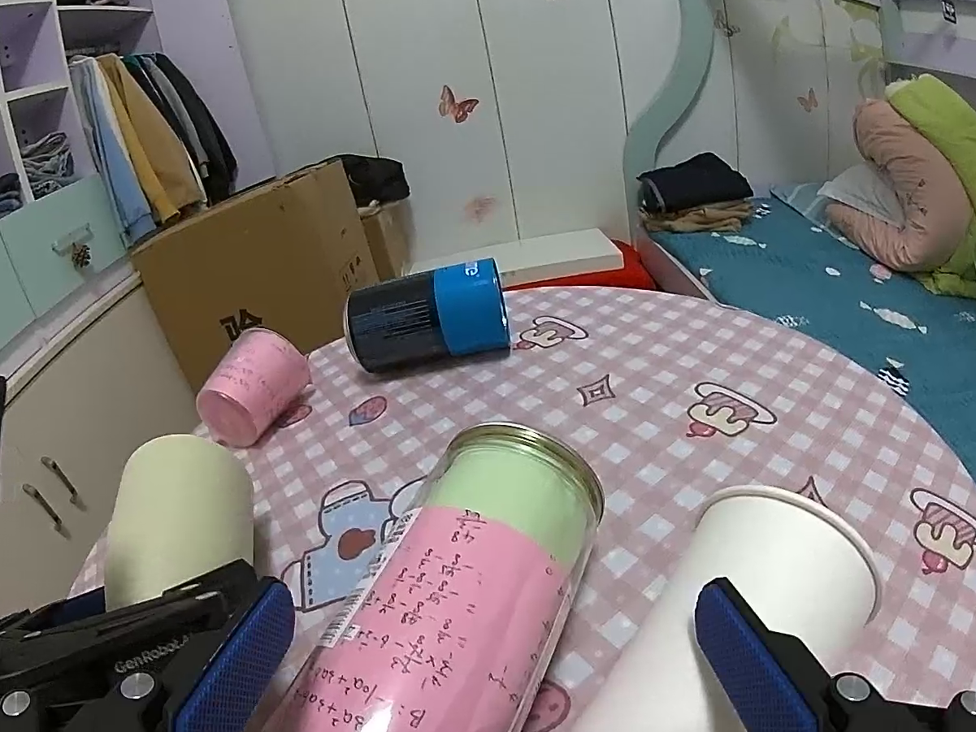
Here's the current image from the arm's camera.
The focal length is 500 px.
Q: To make 'the white paper cup at (x=661, y=725) is ___ the camera than the small pink cup at (x=264, y=369)' true, which would you put in the blank, farther from or closer to?
A: Closer to.
Q: To centre the small pink cup at (x=264, y=369) in the photo, should the camera be panned left or right?
A: Left.
Q: Which direction, right or left from the camera's perspective, does the small pink cup at (x=264, y=369) travel if someone pushes it directly away from the white paper cup at (x=661, y=725)?
A: Left.
Q: Lowering the maximum range of a depth filter until one of the small pink cup at (x=264, y=369) or the white paper cup at (x=661, y=725) is dropped, which goes first?
A: The small pink cup.
Q: If you guide a person facing the camera toward the white paper cup at (x=661, y=725) by clock directions, with 12 straight ahead, is it closer to 9 o'clock or 3 o'clock?
A: 9 o'clock.
